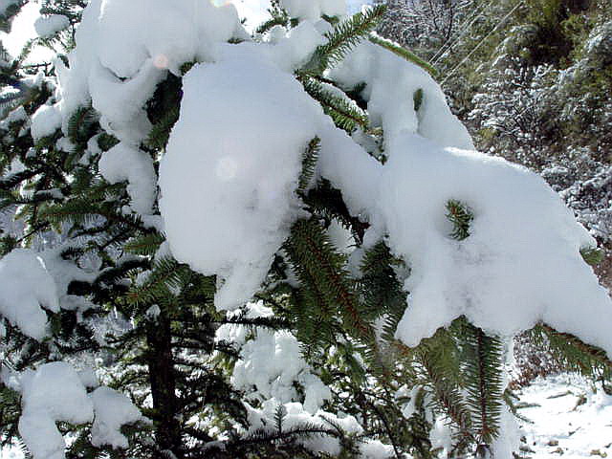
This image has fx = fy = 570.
Question: What depth does the camera see the pine branch @ column 483, row 381 at? No need to be exact.
Answer: 578 mm

Question: Tell me which of the spot at column 146, row 39 and the spot at column 491, row 218 is more distant from the lens.
Answer: the spot at column 146, row 39

Question: Estimate how far from the lens the spot at column 441, row 268 is. No need to be exact.
Answer: 567 mm

Question: Quick check: how far is the spot at column 441, row 268 from the pine branch @ column 483, row 381? No need to be exact.
Answer: 125 mm

Question: If I'm looking through this camera, how far away is the spot at column 518, row 309? No need to be exact.
Answer: 546 mm

Question: Measure the spot at column 491, row 218 to the spot at column 146, row 39, straight line. No need to be exact.
Answer: 531 mm

